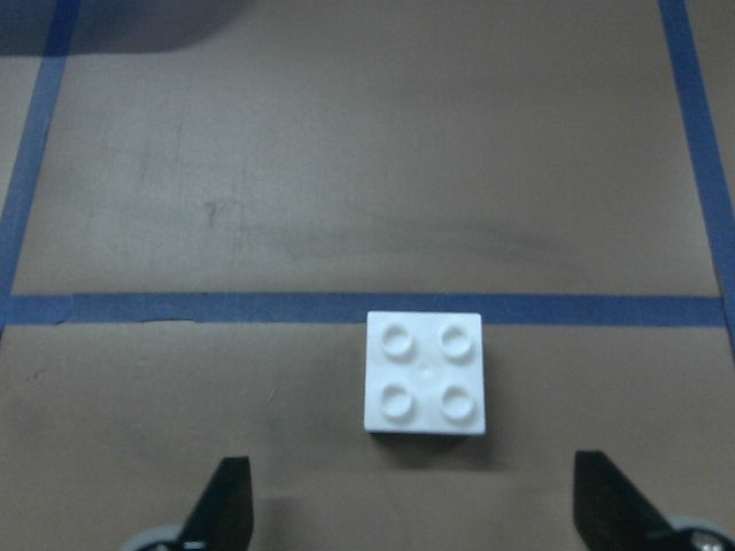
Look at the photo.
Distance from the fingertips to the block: 3 cm.
